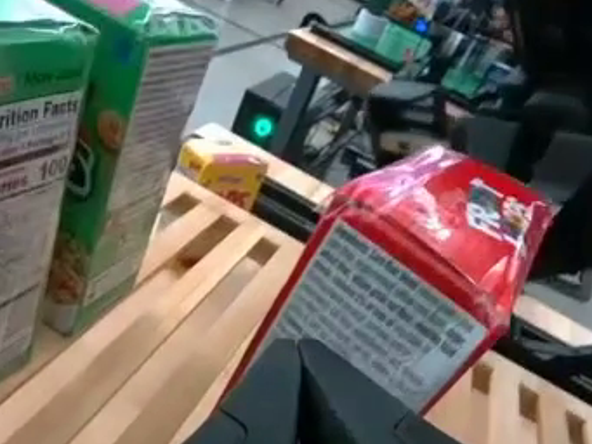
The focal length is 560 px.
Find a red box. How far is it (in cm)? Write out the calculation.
Pixel: (410, 273)
Opposite edges: (305, 245), (489, 347)
Apparent span = √((489 − 305)² + (347 − 245)²) = 210 px
True span ≈ 4.1 cm
Distance = focal length × true span / apparent span = 560 × 4.1 / 210 = 10.9 cm
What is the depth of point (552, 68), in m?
0.23
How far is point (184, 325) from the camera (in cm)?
25.7
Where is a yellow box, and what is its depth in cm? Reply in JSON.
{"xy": [221, 162], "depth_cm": 50.5}
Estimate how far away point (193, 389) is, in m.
0.23
